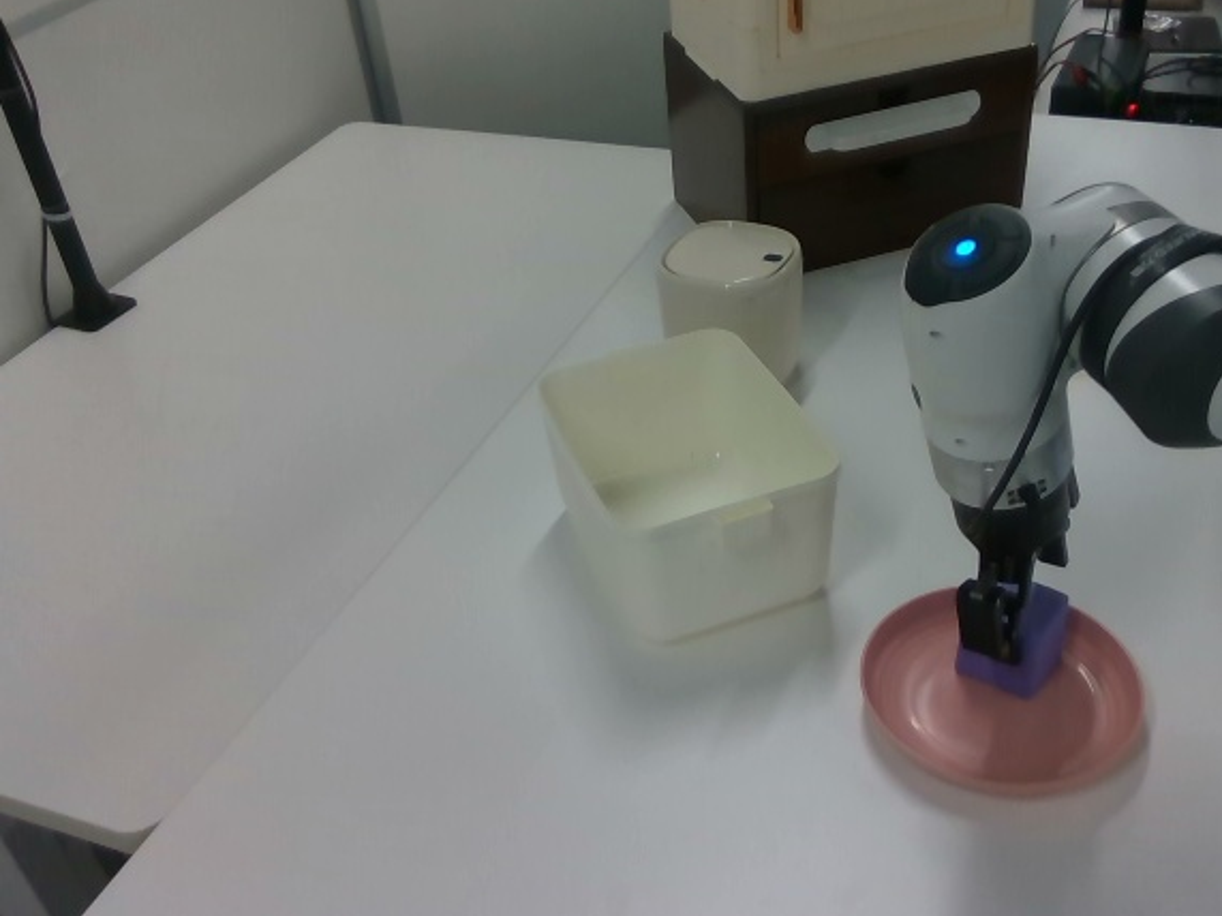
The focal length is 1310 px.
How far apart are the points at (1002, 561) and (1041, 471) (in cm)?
9.2
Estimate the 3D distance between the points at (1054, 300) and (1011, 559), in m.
0.20
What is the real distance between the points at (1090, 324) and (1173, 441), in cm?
7.8
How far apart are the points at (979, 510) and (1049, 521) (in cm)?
4.6
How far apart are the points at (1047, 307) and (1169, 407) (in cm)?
8.4
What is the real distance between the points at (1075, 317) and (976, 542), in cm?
18.3
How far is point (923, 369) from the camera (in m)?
0.74
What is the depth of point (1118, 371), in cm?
70.2
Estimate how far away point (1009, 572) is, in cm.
85.7
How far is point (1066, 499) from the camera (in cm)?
83.9
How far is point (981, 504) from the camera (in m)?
0.80
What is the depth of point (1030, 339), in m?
0.71
